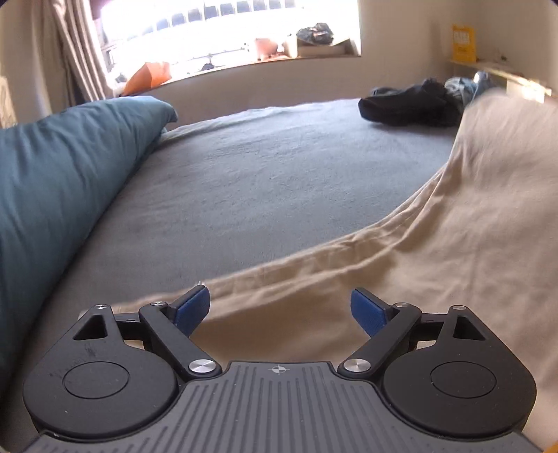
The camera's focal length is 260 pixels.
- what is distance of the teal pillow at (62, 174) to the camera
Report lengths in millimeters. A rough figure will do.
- 258 millimeters
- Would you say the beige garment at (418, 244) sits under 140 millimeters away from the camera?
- no
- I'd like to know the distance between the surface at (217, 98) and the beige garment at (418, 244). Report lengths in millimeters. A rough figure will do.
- 1376 millimeters
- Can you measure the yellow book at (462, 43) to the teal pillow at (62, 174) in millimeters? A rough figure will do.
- 2109 millimeters
